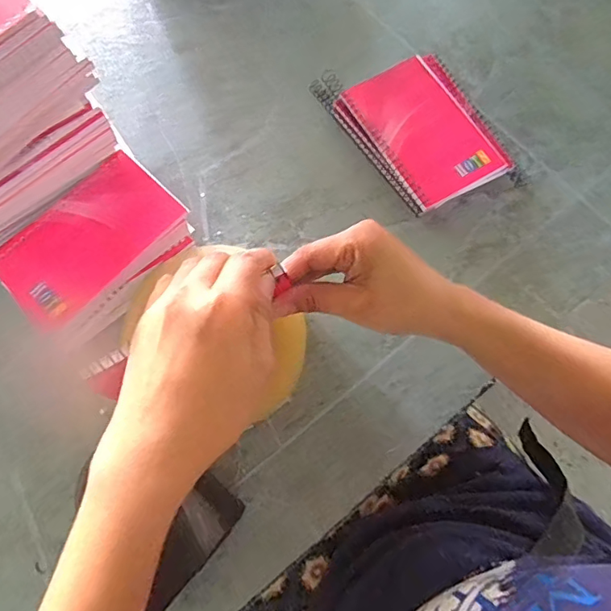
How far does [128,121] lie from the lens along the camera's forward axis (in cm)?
45.0

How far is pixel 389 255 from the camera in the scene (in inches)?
11.75

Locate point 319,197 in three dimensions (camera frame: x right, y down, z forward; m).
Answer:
(0.011, -0.098, 0.435)

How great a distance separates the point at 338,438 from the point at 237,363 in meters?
0.19

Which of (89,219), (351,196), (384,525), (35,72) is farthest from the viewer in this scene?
(384,525)

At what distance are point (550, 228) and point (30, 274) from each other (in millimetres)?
415

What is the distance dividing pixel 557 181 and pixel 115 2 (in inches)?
18.65

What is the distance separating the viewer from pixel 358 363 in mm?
406

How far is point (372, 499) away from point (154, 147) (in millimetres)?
407

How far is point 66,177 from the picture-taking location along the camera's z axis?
1.202ft

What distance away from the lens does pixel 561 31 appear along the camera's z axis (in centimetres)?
47.4

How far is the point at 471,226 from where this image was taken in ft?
1.41

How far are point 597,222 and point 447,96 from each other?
16.5 centimetres

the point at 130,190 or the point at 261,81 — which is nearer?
the point at 130,190

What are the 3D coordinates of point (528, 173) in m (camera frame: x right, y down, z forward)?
(0.192, -0.117, 0.437)

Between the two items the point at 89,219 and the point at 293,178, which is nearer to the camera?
the point at 89,219

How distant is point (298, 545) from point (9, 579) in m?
0.20

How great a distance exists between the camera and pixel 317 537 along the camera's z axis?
15.19 inches

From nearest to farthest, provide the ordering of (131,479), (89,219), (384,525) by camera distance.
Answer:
(131,479)
(89,219)
(384,525)

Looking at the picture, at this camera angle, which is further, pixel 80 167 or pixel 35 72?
pixel 80 167

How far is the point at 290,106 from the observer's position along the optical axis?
1.483 feet

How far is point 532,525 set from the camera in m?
0.45

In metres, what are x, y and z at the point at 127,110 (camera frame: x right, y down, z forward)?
(-0.171, -0.188, 0.452)
